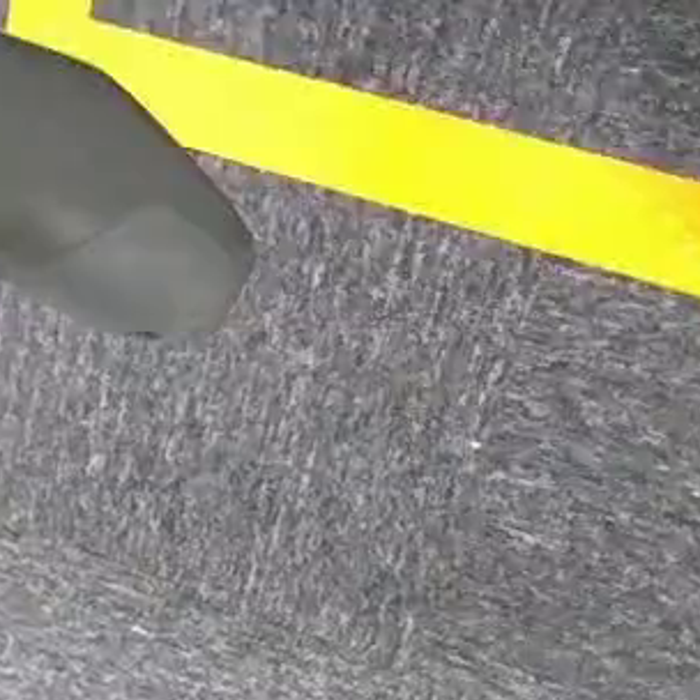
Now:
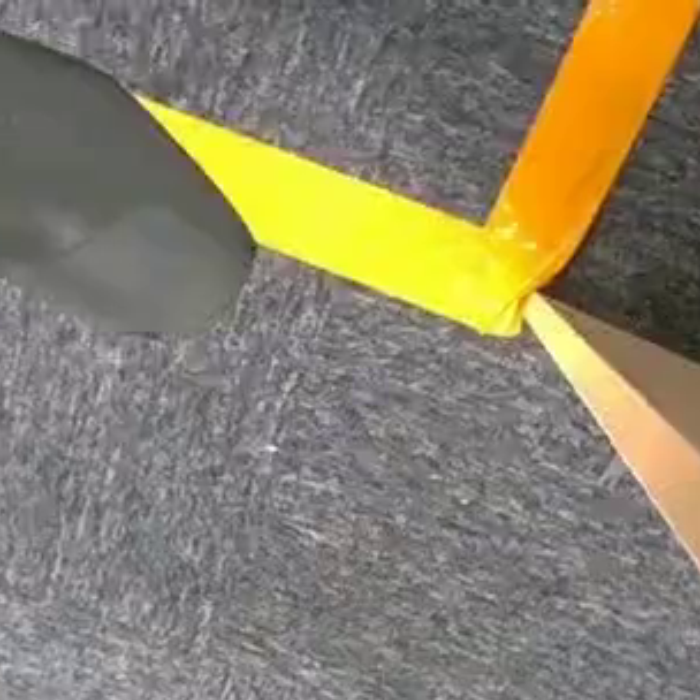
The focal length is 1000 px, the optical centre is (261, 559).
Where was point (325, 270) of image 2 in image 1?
[531, 248]
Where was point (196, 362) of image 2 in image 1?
[393, 357]
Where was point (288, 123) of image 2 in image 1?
[487, 92]
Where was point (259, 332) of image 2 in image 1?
[459, 321]
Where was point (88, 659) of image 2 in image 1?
[284, 676]
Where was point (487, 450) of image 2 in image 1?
out of view
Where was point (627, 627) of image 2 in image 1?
out of view
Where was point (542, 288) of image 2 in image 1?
out of view
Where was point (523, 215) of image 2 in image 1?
out of view
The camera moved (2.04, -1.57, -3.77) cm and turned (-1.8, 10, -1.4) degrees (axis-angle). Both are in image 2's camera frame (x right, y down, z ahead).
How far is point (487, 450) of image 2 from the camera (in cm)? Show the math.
Same point in image 1: out of view, so can't triangulate
Depth by eye: about 66.9 cm
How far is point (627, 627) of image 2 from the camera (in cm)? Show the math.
Same point in image 1: out of view, so can't triangulate
Depth by eye: about 69.6 cm
